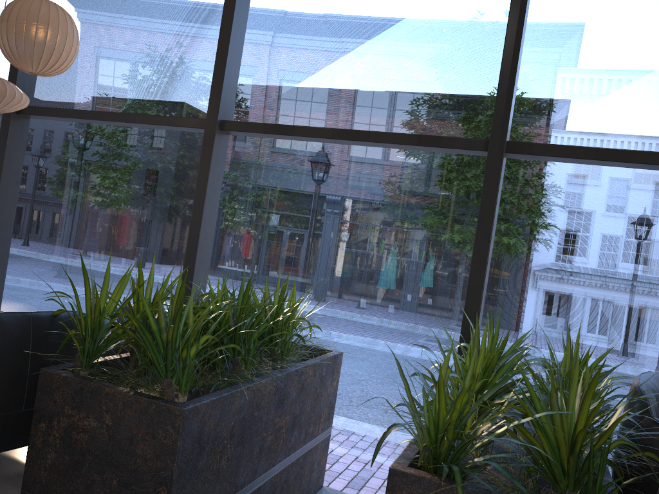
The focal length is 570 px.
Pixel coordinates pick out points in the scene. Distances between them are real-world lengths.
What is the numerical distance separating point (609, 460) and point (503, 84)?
2.37m

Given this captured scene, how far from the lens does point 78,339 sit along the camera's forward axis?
7.94 feet

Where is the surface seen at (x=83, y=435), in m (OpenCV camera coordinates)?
(-0.96, 0.74, 2.23)

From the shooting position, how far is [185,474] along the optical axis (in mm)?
2152

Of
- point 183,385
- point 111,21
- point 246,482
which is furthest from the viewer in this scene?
point 111,21

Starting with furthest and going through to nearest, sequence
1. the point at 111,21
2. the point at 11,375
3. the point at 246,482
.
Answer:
the point at 111,21 > the point at 246,482 > the point at 11,375

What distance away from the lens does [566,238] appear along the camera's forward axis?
355 centimetres

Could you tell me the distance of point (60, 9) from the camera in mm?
3581

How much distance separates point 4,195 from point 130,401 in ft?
12.0

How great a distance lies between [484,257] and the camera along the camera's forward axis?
3514 mm

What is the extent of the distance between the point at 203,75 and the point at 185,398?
3.07 m

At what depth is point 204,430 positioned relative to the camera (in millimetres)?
2241

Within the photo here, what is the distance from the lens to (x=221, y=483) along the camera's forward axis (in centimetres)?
243

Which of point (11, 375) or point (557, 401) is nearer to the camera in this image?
point (557, 401)

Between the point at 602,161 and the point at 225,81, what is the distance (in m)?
2.65

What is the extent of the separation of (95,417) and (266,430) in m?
0.86

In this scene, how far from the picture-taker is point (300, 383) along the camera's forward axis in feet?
10.3

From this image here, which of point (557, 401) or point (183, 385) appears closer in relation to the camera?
point (557, 401)

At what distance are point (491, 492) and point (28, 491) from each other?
182 cm

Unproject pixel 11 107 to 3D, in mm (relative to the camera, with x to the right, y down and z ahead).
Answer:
(-2160, -950, 3873)

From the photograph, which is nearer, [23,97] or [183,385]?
[183,385]

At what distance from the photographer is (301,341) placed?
3591 millimetres

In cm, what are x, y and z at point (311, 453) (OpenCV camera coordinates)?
(-11, 126, 348)
